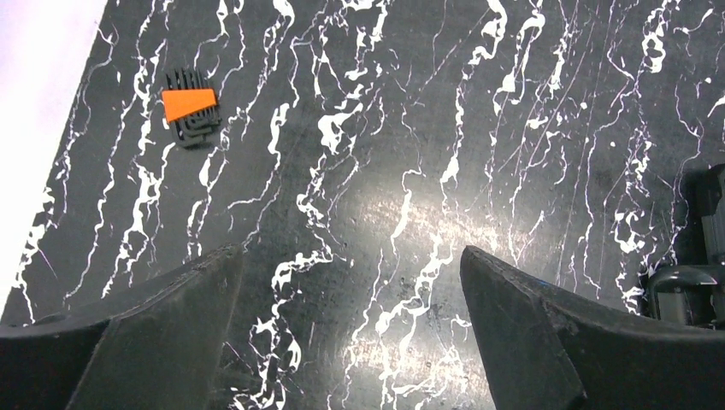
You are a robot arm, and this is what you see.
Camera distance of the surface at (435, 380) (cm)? 34.8
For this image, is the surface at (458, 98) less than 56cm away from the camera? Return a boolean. True
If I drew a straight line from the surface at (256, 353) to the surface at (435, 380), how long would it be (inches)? 6.8
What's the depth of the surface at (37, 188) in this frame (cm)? 35.7
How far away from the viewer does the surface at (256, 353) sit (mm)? 347
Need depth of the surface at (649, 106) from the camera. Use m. 0.377
